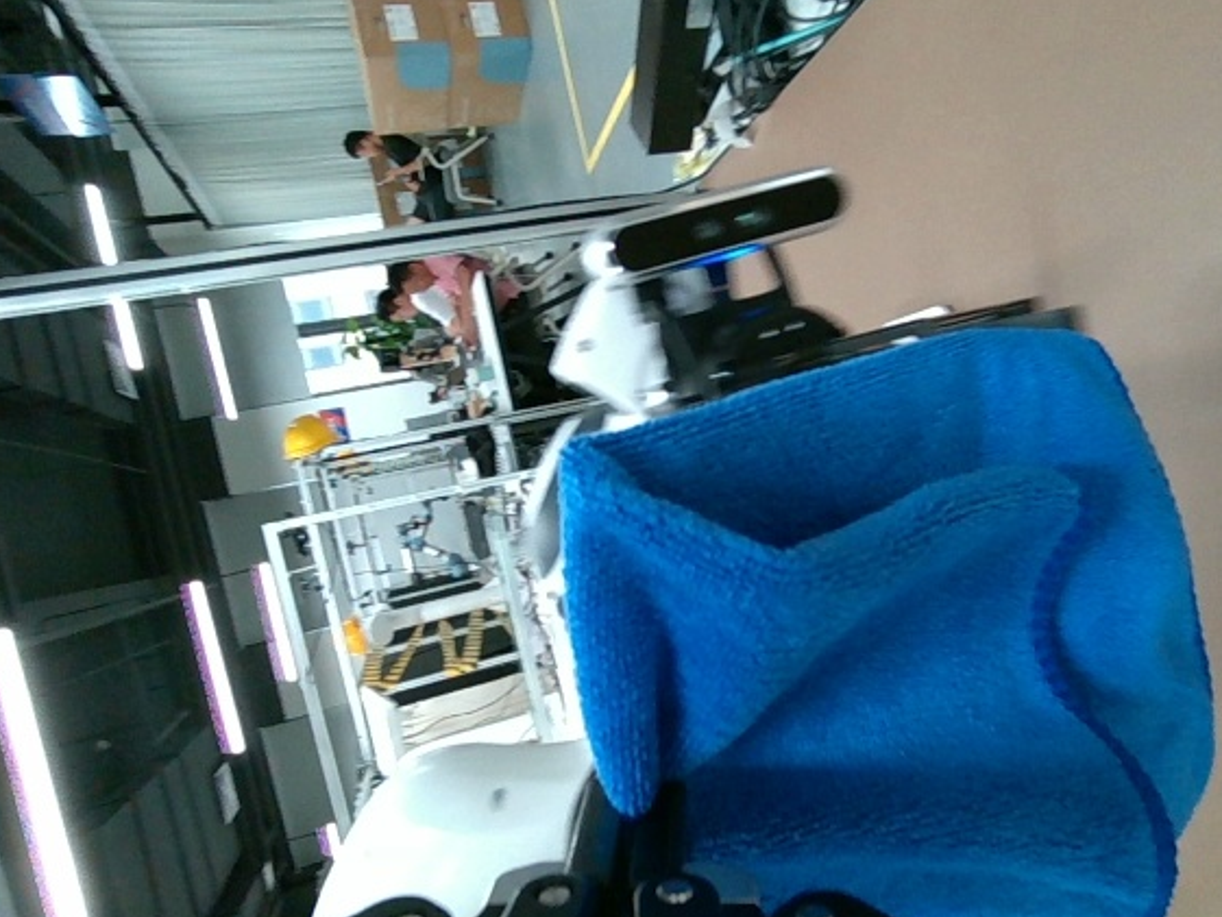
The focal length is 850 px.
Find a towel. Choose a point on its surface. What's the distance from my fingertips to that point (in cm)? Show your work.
Where the fingertips would meet: at (636, 824), depth ~ 16.4 cm
Towel: at (883, 591), depth ~ 14.1 cm
Ahead = object depth - fingertip depth = 14.1 - 16.4 = -2.3 cm
Right of the fingertips ~ 4.3 cm
Down from the fingertips ~ -4.7 cm
Straight-line distance = sqrt(ahead**2 + right**2 + down**2) = sqrt((-2.3)**2 + 4.3**2 + (-4.7)**2) = 6.8 cm
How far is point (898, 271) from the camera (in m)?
0.90
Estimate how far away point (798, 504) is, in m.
0.14
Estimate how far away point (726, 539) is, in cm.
13.5
